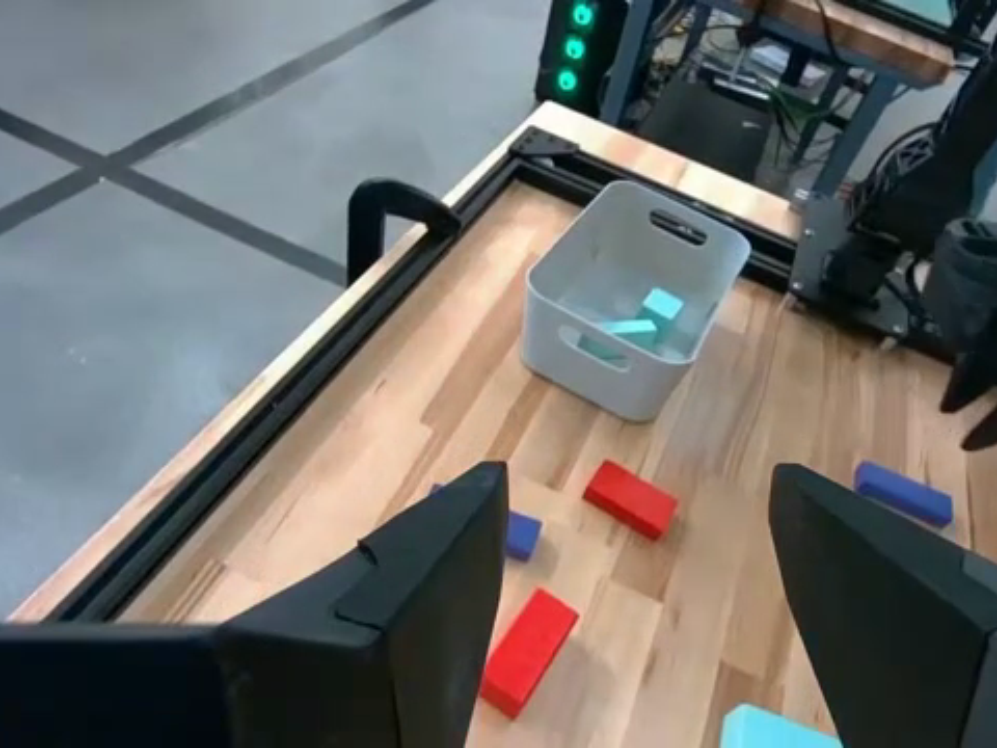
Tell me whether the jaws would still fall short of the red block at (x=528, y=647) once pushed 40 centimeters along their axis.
no
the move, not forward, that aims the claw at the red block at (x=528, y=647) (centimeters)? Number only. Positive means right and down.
[-4.5, 20.9]
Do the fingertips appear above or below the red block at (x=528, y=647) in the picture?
above
